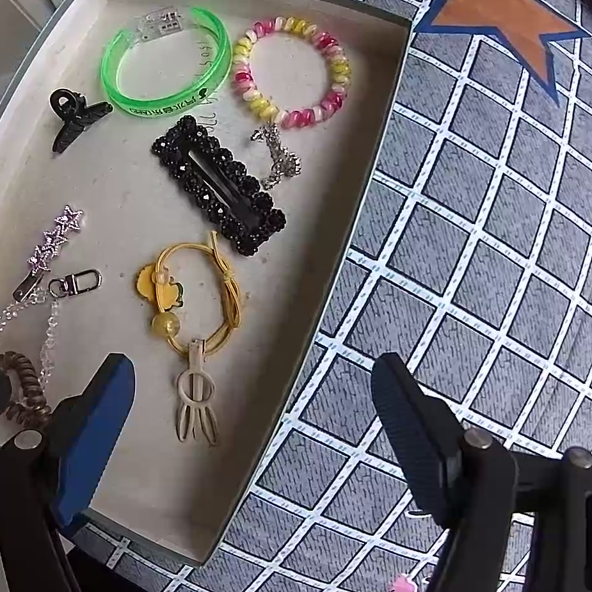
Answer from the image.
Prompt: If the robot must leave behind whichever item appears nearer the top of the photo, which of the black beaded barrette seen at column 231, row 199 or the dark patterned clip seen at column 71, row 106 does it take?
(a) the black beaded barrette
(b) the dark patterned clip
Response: a

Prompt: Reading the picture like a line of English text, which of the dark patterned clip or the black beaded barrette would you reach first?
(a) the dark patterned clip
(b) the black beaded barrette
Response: a

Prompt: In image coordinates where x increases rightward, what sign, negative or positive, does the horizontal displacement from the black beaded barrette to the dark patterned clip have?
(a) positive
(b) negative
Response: b

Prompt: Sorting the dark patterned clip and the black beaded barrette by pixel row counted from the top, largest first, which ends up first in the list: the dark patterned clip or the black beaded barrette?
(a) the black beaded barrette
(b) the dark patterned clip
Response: a

